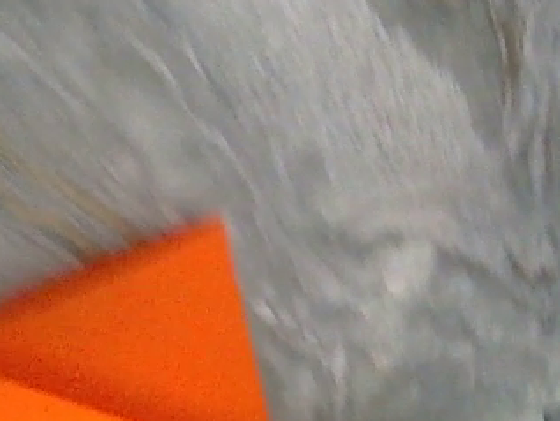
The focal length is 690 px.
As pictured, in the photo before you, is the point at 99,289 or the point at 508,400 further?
the point at 508,400

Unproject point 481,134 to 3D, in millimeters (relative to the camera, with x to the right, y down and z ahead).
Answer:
(65, -24, 220)

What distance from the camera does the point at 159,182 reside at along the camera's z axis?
14.1 cm

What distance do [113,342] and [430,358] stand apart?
0.362 ft

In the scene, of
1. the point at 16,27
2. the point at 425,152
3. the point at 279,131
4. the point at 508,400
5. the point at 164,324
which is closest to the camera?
the point at 16,27

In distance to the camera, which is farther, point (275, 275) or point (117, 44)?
point (275, 275)

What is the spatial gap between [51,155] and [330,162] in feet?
0.24

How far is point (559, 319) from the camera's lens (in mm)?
266

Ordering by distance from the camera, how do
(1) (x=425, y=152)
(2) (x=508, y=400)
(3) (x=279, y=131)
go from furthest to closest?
(2) (x=508, y=400)
(1) (x=425, y=152)
(3) (x=279, y=131)

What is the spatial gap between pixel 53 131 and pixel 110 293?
3.2cm

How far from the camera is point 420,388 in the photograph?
0.21 metres

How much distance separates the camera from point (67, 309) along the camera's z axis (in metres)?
0.13

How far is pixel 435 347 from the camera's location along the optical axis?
210mm

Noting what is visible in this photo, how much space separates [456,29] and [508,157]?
0.165 ft

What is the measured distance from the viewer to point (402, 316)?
197 mm

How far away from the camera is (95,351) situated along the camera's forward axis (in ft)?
0.43

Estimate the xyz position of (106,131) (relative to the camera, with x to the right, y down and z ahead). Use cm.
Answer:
(-3.3, -1.5, 13.2)

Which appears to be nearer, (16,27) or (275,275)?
(16,27)

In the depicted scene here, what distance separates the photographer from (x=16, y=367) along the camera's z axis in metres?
0.12

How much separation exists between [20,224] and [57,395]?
3.2cm

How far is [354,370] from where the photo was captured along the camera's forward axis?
0.18 meters

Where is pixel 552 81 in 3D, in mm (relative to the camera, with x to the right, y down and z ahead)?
(99, -47, 250)

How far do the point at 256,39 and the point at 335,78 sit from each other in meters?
0.03
